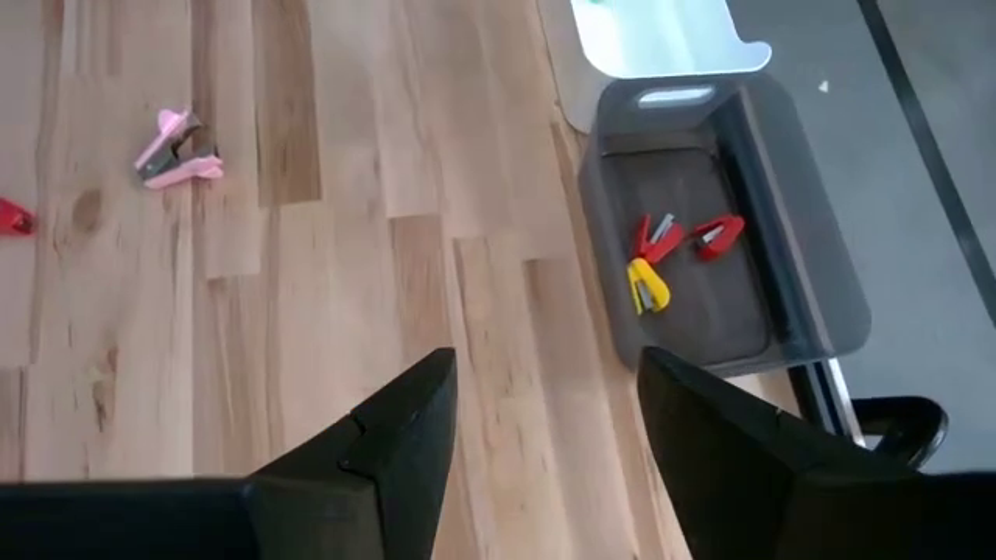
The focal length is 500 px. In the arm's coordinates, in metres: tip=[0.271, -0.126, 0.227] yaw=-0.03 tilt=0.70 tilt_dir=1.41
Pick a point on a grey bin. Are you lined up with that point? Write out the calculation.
Grey bin: pixel (710, 234)
Where the gripper would land if lowered vertically: (481, 424)
Offset right in the picture ~ 0.165 m
Offset up in the picture ~ 0.136 m
Picture right, in the arm's axes = (cos(yaw), sin(yaw)) = (cos(-0.03), sin(-0.03)) = (1.000, -0.030)
Picture up, in the arm's axes = (-sin(yaw), cos(yaw)) = (0.030, 1.000)
Move = offset right * picture right + offset up * picture up = 0.165 * (1.000, -0.030) + 0.136 * (0.030, 1.000) = (0.169, 0.131) m
New position = tip + move = (0.271, -0.126) + (0.169, 0.131) = (0.440, 0.005) m
Length of the move = sqrt(0.169**2 + 0.131**2) = 0.214 m
Lined up (within 0.02 m)? 0.214 >= 0.02, so no
